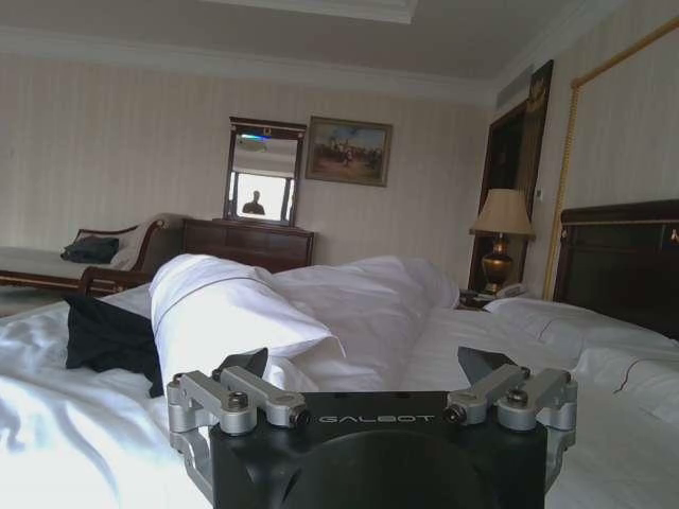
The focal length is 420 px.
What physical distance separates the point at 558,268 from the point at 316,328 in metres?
2.113

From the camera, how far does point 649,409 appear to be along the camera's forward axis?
39.63 inches

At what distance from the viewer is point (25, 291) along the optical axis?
385.8 centimetres

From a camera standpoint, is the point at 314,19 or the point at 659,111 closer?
the point at 659,111

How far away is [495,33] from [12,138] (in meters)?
4.475

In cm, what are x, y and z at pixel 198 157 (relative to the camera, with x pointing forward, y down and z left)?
(405.8, -100.1, 138.6)

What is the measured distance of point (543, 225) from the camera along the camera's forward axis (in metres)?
2.714

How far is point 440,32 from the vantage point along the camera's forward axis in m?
3.115

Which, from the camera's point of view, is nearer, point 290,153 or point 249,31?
point 249,31

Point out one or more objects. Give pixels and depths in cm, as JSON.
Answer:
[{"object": "black cloth", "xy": [107, 334], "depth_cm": 86.2}]

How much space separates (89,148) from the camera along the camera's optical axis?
4.048 metres

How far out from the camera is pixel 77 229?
161.57 inches

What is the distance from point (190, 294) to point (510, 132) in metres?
3.586

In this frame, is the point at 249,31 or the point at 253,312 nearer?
the point at 253,312

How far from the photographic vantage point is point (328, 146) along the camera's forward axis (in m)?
4.035

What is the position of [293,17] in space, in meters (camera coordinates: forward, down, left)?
(3.127, -1.830, 0.361)

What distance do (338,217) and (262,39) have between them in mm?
1708

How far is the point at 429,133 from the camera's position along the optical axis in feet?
13.239
